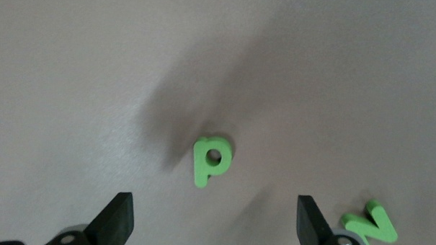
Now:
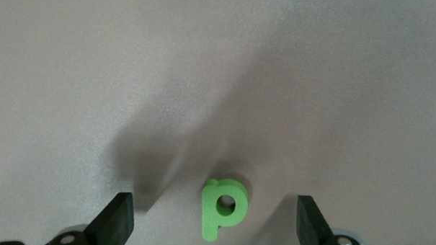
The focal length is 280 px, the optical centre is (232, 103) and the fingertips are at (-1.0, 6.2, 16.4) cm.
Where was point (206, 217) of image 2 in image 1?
[197, 167]
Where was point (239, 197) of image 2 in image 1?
[224, 150]
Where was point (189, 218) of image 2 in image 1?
[184, 170]
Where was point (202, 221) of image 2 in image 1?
[194, 171]
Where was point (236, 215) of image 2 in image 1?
[222, 165]
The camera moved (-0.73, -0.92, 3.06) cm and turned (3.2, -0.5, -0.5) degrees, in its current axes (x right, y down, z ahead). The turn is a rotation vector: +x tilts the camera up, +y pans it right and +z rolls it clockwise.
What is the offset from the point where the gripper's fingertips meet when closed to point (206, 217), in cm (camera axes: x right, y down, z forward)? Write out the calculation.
Match in image 1: (197, 167)
Lens distortion: small
With the camera's turn undone = (197, 167) rotated by (-3.2, 0.5, 0.5) degrees = (198, 183)
Shift in y = 183 - 217 = -34 px
Pixels from centre = 183 - 103 = 80 px
Depth = (focal length * move down - pixels from centre * move ahead) / shift = (280 * (-0.92) - 80 * 3.06) / (-34) = (-257.6 - 244.8) / (-34) = -502.4 / (-34) = 14.8 cm
Right of the camera = (x - centre x) * depth / focal length = (206 - 232) * 14.8 / 280 = -1.4 cm
Down from the camera = (y - centre y) * depth / focal length = (217 - 103) * 14.8 / 280 = 6.0 cm
Offset = (right, down, depth) - fingertips = (-1.4, 6.0, 14.8) - (-1.0, 6.2, 16.4) = (-0.4, -0.2, -1.6) cm
Between the fingers? yes
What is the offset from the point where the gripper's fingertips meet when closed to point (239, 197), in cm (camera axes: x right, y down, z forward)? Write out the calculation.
Match in image 1: (224, 150)
Lens distortion: small
With the camera's turn undone = (224, 150) rotated by (-3.2, 0.5, 0.5) degrees = (226, 166)
Shift in y = 166 - 197 = -31 px
Pixels from centre = 166 - 103 = 63 px
Depth = (focal length * move down - pixels from centre * move ahead) / shift = (280 * (-0.92) - 63 * 3.06) / (-31) = (-257.6 - 192.78) / (-31) = -450.38 / (-31) = 14.5 cm
Right of the camera = (x - centre x) * depth / focal length = (239 - 232) * 14.5 / 280 = 0.4 cm
Down from the camera = (y - centre y) * depth / focal length = (197 - 103) * 14.5 / 280 = 4.9 cm
Offset = (right, down, depth) - fingertips = (0.4, 4.9, 14.5) - (-1.0, 6.2, 16.4) = (1.4, -1.3, -1.9) cm
Between the fingers? maybe
